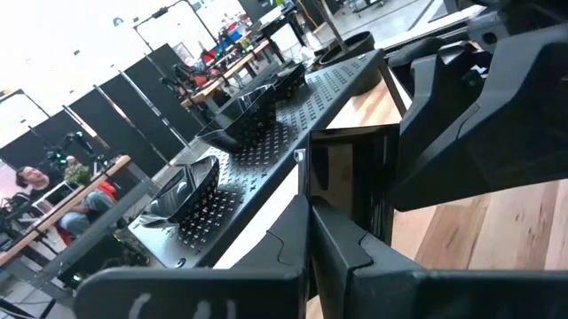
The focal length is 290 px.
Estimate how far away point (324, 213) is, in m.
0.089
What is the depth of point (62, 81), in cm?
353.8
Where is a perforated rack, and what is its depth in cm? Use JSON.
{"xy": [255, 168], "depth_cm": 27.1}
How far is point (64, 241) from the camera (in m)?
2.996
